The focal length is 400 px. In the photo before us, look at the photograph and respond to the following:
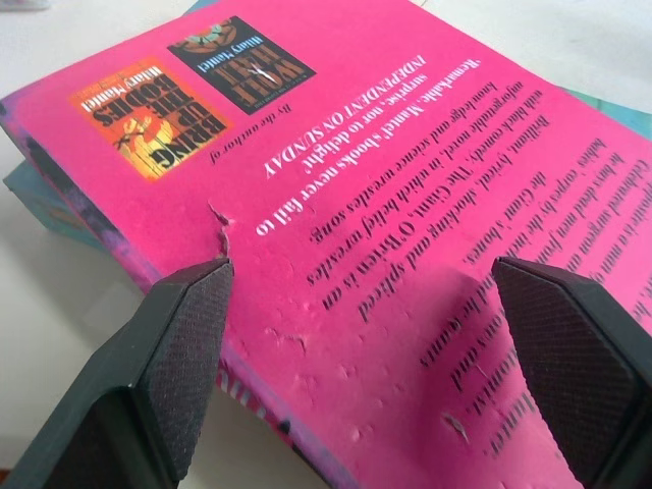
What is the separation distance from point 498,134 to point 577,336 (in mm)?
88

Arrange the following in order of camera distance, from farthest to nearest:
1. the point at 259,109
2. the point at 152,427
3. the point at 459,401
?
the point at 259,109 → the point at 459,401 → the point at 152,427

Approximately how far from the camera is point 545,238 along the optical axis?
118 millimetres

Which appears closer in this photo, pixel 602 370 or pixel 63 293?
pixel 602 370

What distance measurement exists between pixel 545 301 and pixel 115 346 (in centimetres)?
8.0

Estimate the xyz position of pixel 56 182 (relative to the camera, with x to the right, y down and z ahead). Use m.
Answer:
(-0.077, -0.018, 0.112)

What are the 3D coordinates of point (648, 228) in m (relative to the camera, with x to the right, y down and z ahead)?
(0.102, -0.005, 0.125)

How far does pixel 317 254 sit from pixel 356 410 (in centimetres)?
4.1

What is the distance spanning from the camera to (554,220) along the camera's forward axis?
0.12 metres

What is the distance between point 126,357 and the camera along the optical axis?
6.1 centimetres

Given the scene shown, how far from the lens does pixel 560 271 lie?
0.279ft

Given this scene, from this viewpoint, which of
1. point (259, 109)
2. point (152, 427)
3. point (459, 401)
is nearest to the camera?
point (152, 427)

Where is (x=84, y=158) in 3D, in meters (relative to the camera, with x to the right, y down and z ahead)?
(-0.071, -0.026, 0.116)

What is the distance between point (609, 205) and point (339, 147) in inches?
3.50

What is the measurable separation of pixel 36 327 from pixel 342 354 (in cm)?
11.7

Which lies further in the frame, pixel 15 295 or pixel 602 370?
pixel 15 295

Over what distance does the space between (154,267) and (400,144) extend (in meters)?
0.08

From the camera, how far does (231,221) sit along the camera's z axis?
11.0 cm

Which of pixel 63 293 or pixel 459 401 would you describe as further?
pixel 63 293

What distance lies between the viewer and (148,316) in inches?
2.73

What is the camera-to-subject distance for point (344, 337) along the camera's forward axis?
97mm

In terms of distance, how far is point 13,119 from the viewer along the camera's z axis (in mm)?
120

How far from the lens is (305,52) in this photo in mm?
148
